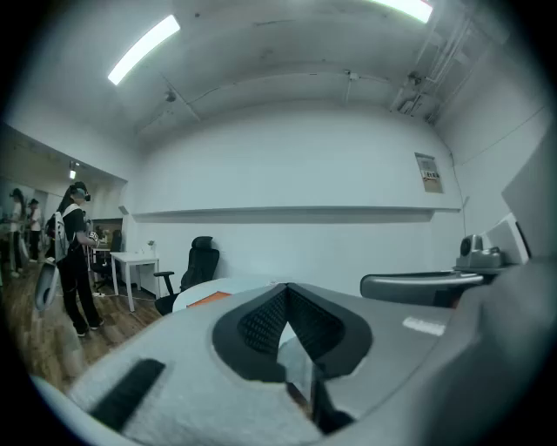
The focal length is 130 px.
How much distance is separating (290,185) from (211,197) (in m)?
0.93

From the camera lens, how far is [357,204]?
1.17 meters

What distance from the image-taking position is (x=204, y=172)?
1494 mm

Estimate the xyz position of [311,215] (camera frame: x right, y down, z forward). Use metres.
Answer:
(0.330, -0.073, 1.359)

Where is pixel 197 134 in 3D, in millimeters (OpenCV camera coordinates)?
(-1293, -1378, 1630)

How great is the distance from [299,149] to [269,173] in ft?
1.43

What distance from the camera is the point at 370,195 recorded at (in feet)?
3.78

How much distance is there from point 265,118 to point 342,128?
0.98 m

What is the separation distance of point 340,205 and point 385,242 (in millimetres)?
685

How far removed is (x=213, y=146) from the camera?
1529 millimetres

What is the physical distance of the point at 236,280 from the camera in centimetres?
118.4

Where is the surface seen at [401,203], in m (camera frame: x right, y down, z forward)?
(1.283, -0.201, 1.084)

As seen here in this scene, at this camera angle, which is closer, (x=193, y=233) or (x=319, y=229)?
(x=319, y=229)

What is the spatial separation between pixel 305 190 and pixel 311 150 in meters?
0.48

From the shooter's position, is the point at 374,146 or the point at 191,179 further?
the point at 191,179

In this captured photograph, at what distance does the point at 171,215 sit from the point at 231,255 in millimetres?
1195

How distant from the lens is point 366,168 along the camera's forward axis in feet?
3.88

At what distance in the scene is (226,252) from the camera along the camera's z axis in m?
1.46

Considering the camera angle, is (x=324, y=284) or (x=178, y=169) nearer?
(x=324, y=284)

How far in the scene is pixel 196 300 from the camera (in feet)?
2.30

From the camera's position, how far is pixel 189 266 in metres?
1.35
